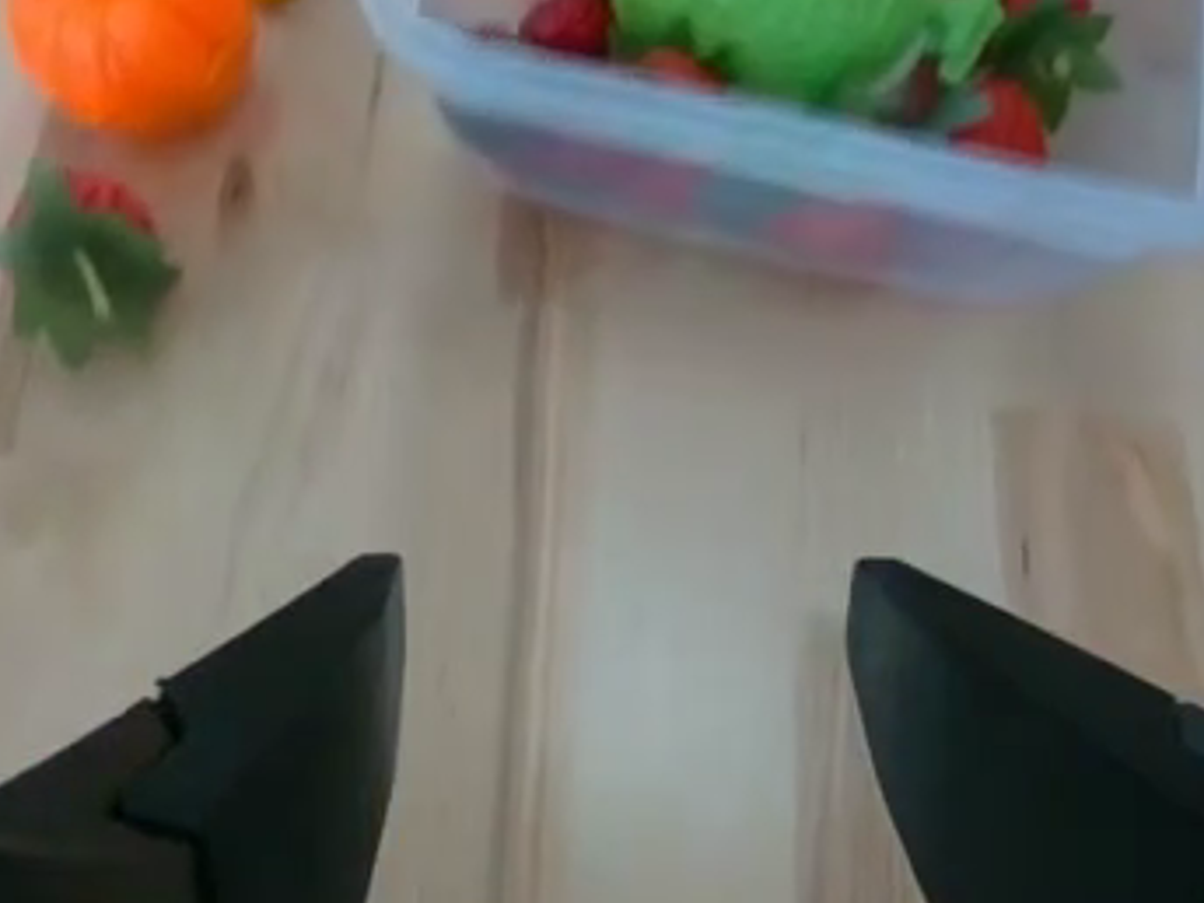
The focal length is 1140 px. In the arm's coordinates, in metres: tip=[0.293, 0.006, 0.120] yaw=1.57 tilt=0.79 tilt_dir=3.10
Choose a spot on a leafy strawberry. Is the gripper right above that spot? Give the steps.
Leafy strawberry: at (85, 257)
Going straight down, the gripper lands at: (557, 773)
Offset right in the picture ≈ -0.094 m
Offset up in the picture ≈ 0.092 m
Picture right, in the arm's axes = (cos(yaw), sin(yaw)) = (cos(1.57), sin(1.57)) = (0.001, 1.000)
Picture up, in the arm's axes = (-sin(yaw), cos(yaw)) = (-1.000, 0.001)
Move = offset right * picture right + offset up * picture up = -0.094 * (0.001, 1.000) + 0.092 * (-1.000, 0.001) = (-0.092, -0.094) m
New position = tip + move = (0.293, 0.006) + (-0.092, -0.094) = (0.201, -0.088) m
Length of the move = sqrt((-0.092)^2 + (-0.094)^2) = 0.132 m
Lined up (within 0.02 m)? 0.132 >= 0.02, so no
